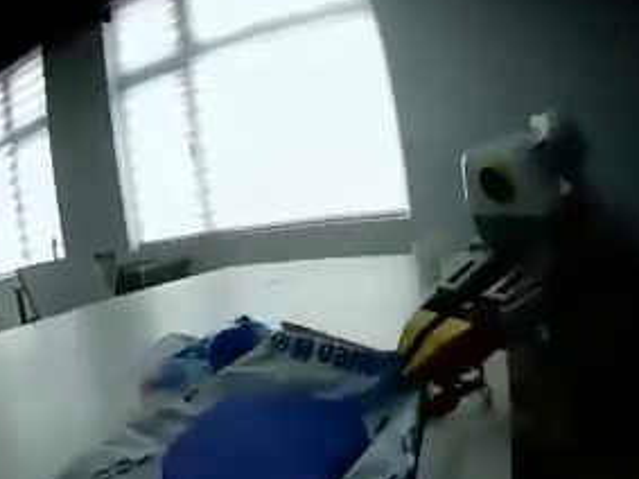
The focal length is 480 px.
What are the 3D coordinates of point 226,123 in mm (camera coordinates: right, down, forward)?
(-512, -695, 2720)

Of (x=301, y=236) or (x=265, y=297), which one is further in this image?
(x=301, y=236)

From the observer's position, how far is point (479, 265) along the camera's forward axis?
12.02 inches

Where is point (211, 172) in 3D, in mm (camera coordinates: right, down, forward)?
(-623, -407, 2778)

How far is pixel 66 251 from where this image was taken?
319.1 centimetres

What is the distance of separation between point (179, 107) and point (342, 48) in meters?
1.064

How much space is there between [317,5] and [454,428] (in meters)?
2.624

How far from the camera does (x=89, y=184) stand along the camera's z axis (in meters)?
3.053

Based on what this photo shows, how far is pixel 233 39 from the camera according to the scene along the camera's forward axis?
105.09 inches

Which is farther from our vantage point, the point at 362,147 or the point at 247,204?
the point at 247,204

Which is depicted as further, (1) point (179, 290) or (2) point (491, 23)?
(2) point (491, 23)

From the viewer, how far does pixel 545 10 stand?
199.5cm

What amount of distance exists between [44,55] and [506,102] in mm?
3253

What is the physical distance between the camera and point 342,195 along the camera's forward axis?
2516 millimetres

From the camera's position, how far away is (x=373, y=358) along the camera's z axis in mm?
253

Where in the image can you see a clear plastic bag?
(256,466)

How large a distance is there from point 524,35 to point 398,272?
1.636 metres

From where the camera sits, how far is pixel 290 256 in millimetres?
2587
